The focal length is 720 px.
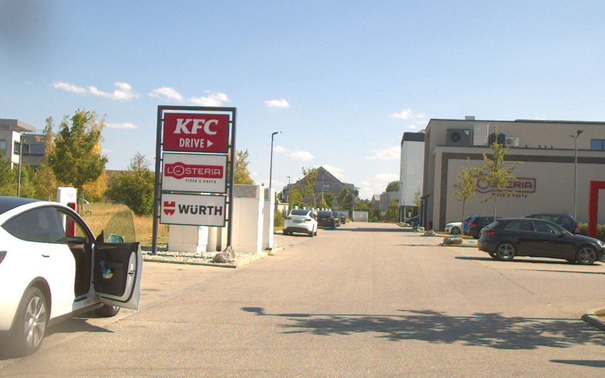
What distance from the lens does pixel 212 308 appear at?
11.4 metres

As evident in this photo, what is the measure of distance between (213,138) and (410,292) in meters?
9.24

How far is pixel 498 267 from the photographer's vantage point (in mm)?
20470

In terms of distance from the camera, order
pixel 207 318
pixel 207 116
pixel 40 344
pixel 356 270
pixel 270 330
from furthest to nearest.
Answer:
pixel 207 116
pixel 356 270
pixel 207 318
pixel 270 330
pixel 40 344

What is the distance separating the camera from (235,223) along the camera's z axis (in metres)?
24.4

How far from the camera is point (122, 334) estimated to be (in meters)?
8.97

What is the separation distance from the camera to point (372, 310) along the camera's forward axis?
37.1ft

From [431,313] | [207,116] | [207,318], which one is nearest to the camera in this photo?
[207,318]

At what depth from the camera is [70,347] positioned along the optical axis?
792 cm

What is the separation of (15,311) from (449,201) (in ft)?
183

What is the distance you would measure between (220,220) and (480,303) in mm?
10319

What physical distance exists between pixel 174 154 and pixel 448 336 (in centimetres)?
1384

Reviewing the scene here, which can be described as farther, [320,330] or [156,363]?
[320,330]

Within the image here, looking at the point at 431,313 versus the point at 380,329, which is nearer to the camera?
the point at 380,329

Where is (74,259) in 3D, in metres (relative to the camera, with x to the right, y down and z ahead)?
(-2.80, 0.82, 8.70)

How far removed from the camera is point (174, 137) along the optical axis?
848 inches

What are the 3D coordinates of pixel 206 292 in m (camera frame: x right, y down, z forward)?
(-1.86, 1.90, 13.73)

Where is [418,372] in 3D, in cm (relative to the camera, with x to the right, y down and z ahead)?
(116, 176, 722)

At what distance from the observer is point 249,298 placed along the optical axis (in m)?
12.7

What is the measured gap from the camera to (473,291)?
14723 mm

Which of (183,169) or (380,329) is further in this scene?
(183,169)

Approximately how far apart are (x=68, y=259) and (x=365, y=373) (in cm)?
386

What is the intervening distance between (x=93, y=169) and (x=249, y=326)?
95.1 ft
